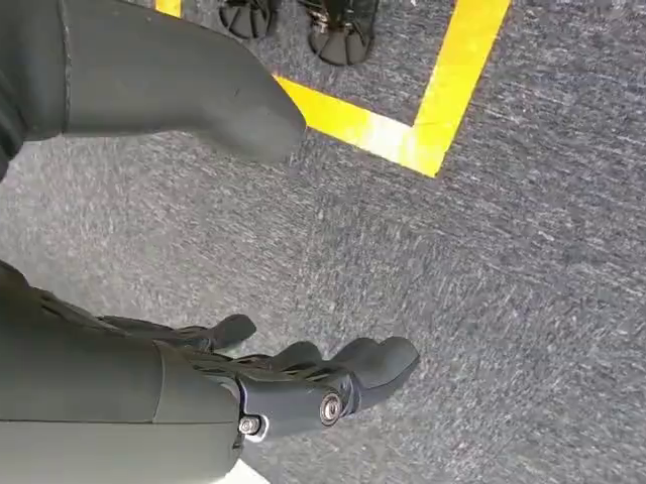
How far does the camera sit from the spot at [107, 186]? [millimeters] 980 millimeters
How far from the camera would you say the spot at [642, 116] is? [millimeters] 473 millimeters
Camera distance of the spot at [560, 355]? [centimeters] 61.7 centimeters
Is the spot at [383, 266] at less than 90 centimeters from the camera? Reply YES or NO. YES
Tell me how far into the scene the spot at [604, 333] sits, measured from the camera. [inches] 22.8 inches
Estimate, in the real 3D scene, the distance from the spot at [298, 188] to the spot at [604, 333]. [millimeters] 474 millimeters
